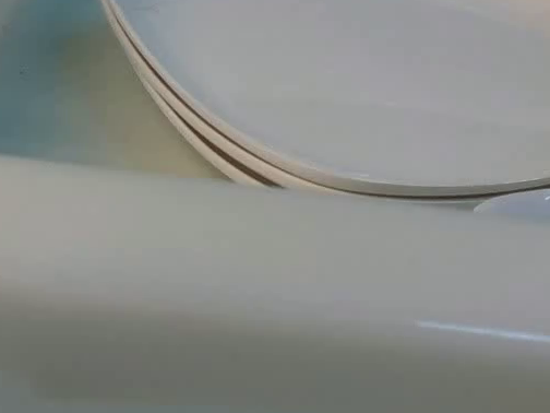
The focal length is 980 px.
<question>Estimate the distance from the camera to the surface at (x=36, y=248). Report lengths in centimeters. Digits only.</question>
<answer>10.1</answer>
<question>Tell me the distance from the viewpoint to the surface at (x=457, y=39). Report lengths in centimeters. Digits only.</question>
<answer>45.5</answer>
<question>How far does the surface at (x=107, y=162) lie from the point of view of this shot, in centimeters? Digits only.</question>
<answer>39.9</answer>
<question>Please give distance of the surface at (x=521, y=32) from the surface at (x=457, y=39). Report lengths in centimeters. Digits only.</question>
<answer>3.2</answer>
<question>Hey, which is nearer the camera, the surface at (x=190, y=67) or the surface at (x=358, y=397)?</question>
<answer>surface at (x=358, y=397)</answer>
